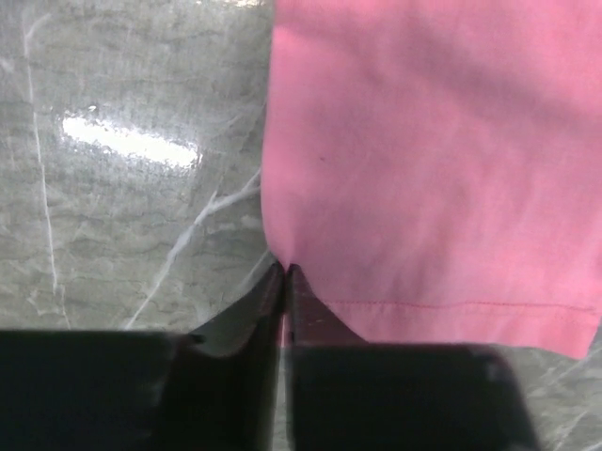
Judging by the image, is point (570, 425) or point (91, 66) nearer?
point (91, 66)

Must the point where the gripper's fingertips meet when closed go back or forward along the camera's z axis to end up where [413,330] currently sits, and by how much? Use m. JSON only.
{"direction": "forward", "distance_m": 0.022}

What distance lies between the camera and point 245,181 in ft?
0.44

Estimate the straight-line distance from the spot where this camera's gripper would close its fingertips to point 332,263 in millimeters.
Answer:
20

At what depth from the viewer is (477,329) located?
174 millimetres

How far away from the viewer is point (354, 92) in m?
0.12

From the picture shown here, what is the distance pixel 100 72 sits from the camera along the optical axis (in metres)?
0.11

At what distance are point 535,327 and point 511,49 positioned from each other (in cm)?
13.0

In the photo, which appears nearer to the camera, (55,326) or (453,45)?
(453,45)

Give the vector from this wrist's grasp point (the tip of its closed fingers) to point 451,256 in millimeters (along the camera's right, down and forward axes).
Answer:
(70, -6, 6)

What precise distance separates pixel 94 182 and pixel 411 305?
13.8 centimetres

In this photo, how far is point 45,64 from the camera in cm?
11.1

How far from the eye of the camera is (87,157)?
124mm

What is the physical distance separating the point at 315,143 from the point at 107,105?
0.227 feet

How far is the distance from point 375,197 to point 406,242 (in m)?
0.03

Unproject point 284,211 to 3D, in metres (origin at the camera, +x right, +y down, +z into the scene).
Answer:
(-0.006, -0.006, 0.140)

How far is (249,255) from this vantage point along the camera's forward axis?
0.15 meters

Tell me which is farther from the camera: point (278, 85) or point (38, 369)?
point (278, 85)

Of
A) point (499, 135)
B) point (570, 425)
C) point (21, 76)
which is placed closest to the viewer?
point (21, 76)

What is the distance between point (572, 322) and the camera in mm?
178

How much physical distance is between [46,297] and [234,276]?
7.5 cm

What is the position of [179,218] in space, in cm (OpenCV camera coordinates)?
(-4.5, -0.4, 13.7)

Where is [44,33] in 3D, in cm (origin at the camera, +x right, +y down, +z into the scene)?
(-7.5, -5.8, 10.8)

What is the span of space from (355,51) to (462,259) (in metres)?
0.10

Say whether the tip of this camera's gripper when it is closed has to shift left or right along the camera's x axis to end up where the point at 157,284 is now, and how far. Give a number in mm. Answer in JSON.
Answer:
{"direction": "left", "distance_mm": 52}

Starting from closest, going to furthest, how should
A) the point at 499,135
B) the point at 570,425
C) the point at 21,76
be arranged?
the point at 21,76 → the point at 499,135 → the point at 570,425

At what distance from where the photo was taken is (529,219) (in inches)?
5.96
